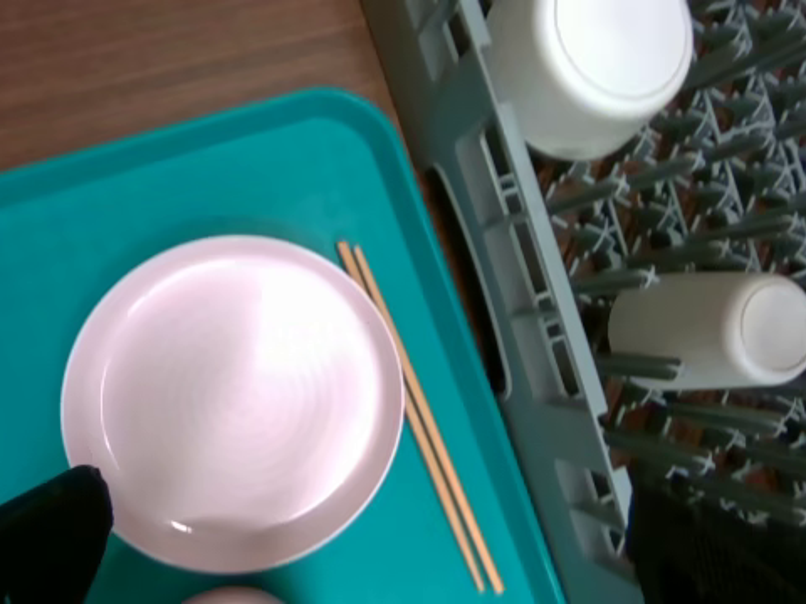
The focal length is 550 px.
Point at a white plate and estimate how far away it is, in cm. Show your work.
Location: (232, 410)
Edge pixels: (143, 265), (326, 540)
Size in pixels = √((326 − 143)² + (540 − 265)²) = 330 px
Actual size ≈ 18.6 cm
Depth = focal length × actual size / size in pixels = 550 × 18.6 / 330 = 31.0 cm
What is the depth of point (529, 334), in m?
0.306
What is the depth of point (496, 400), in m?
0.351
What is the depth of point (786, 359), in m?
0.271
